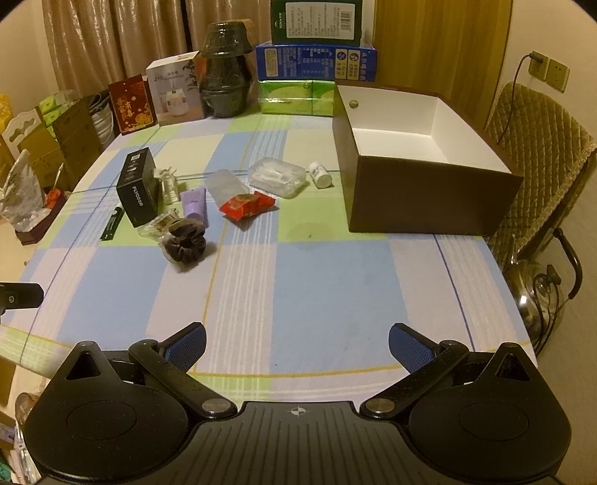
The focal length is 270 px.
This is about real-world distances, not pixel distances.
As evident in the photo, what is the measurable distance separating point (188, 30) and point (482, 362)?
1798 mm

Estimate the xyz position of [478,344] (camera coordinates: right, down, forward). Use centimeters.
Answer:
(20.7, 9.6, 26.0)

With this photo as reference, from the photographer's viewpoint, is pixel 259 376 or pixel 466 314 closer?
pixel 259 376

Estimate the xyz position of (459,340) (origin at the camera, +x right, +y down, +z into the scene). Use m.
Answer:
(0.180, 0.090, 0.266)

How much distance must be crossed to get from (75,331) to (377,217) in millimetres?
429

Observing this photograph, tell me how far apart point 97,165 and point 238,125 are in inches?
14.67

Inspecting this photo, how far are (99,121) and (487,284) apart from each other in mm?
1772

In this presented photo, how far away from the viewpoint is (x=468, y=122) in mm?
400

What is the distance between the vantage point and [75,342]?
0.873 feet

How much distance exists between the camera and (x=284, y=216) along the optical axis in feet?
1.302

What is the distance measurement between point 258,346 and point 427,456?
249 millimetres

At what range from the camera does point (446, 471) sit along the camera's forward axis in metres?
0.035

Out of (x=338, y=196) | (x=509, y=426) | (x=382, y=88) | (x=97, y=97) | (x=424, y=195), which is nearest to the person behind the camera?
(x=509, y=426)

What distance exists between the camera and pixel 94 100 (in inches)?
42.03

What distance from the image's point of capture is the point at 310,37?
479mm

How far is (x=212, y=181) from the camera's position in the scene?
45.1cm

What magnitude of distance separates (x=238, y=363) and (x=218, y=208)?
244 millimetres

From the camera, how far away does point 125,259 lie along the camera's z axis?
13.80 inches

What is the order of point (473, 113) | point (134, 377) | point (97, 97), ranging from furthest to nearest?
point (97, 97) → point (473, 113) → point (134, 377)

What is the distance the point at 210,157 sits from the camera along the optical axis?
0.513 metres

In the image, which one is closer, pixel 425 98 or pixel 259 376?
pixel 259 376

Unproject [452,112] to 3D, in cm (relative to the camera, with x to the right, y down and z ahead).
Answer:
(31.4, -29.9, 44.7)
